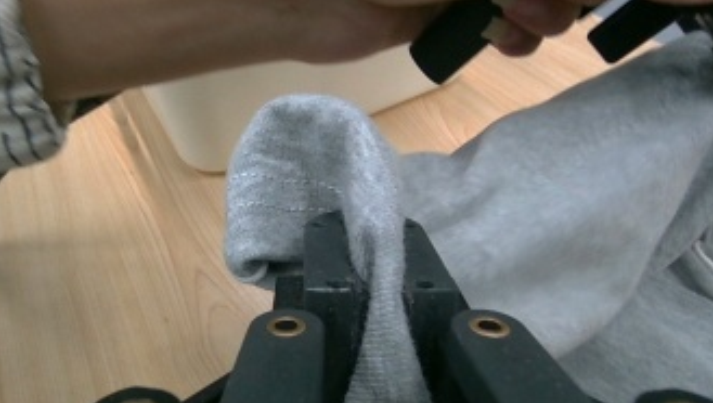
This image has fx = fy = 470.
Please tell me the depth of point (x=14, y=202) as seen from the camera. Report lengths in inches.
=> 13.0 inches.
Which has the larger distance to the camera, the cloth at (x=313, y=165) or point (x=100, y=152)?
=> Point (x=100, y=152).
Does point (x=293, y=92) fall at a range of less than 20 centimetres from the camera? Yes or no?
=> No.
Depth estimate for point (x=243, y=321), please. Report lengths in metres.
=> 0.265 metres.
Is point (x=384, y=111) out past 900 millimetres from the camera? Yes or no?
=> No.
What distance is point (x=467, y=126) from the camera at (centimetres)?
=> 38.9 centimetres.
